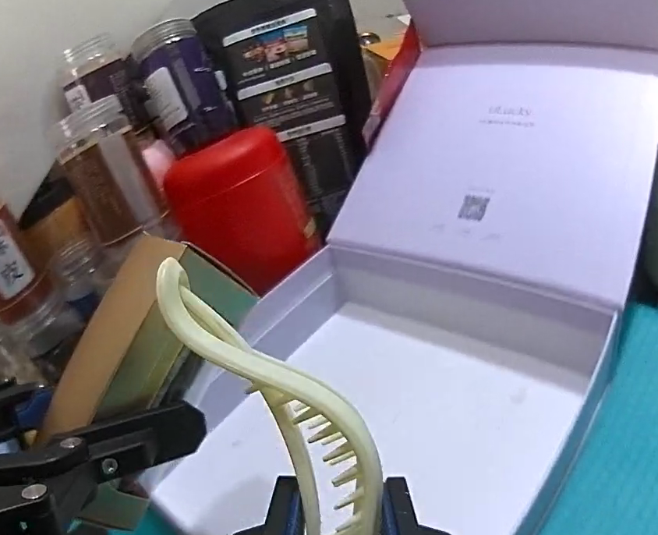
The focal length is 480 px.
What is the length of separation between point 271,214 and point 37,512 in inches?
11.34

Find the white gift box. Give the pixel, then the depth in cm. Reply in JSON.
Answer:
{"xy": [428, 424], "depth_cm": 26.8}

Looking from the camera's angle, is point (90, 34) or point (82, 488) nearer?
point (82, 488)

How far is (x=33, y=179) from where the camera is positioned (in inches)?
14.33

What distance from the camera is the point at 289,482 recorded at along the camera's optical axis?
106 mm

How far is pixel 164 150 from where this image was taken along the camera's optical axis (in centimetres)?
39.6

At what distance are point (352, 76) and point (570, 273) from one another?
25.1 cm

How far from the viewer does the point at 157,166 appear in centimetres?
38.4

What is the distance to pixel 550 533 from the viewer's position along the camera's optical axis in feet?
0.620

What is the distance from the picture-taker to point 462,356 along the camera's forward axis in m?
0.307

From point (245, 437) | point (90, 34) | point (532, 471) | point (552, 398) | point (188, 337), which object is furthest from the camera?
point (90, 34)

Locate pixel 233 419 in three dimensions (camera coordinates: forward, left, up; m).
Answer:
(0.317, 0.067, -0.104)

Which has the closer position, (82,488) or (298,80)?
(82,488)

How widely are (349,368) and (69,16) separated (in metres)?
0.413

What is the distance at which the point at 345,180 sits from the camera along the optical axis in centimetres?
43.4

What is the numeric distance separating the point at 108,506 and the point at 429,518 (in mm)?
159

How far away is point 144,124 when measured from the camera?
15.63 inches

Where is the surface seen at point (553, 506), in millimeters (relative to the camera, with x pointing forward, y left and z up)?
(199, -113, -115)
